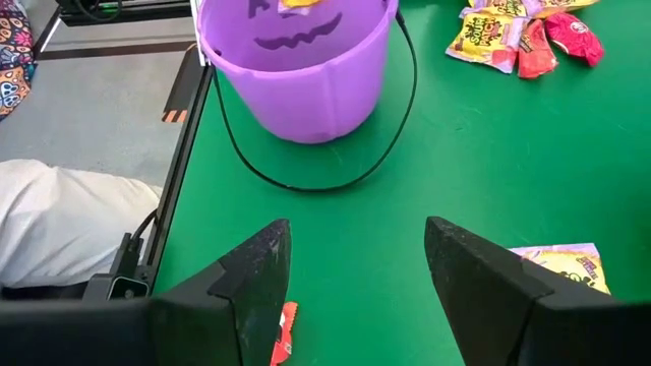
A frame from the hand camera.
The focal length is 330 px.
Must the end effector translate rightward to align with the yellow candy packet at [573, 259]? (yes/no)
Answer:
yes
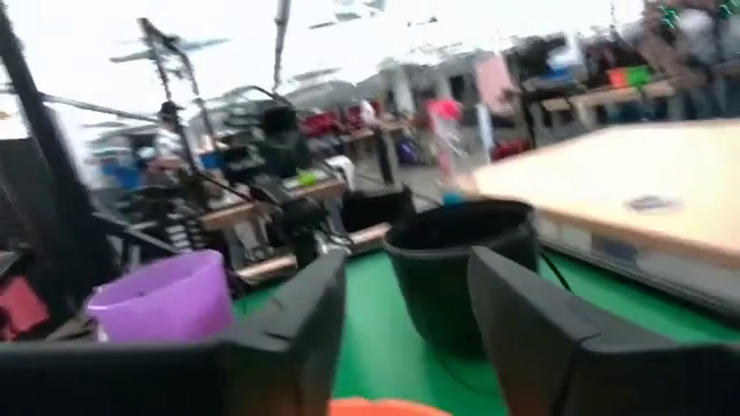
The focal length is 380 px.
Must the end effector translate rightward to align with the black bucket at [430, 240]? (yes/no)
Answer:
yes
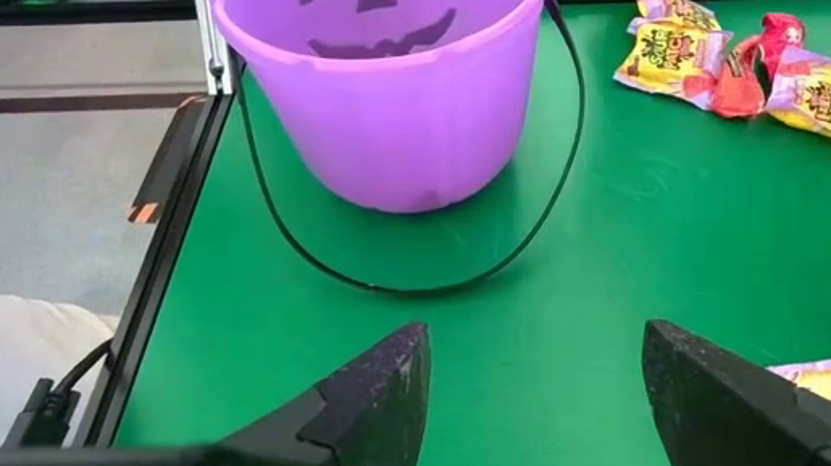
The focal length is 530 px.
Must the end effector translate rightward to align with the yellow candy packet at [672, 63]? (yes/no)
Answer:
yes
